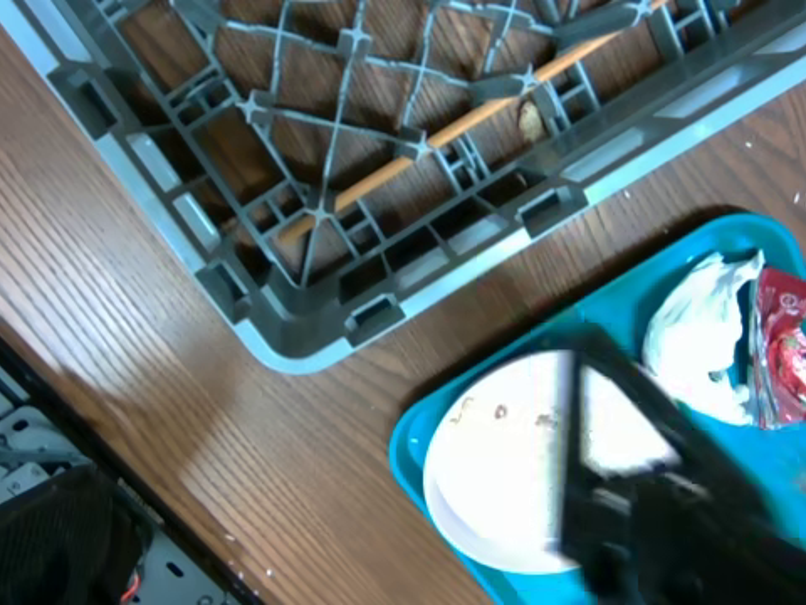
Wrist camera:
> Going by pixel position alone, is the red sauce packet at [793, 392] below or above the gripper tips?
above
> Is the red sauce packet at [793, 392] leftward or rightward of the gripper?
right
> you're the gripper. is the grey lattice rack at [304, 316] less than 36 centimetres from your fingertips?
yes
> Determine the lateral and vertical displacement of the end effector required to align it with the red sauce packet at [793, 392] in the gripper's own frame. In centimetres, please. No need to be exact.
right by 29 centimetres / down by 15 centimetres
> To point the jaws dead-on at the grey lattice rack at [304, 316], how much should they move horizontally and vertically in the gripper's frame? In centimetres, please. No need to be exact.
left by 4 centimetres / down by 6 centimetres
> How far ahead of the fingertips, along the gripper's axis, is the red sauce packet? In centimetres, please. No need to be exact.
24 centimetres
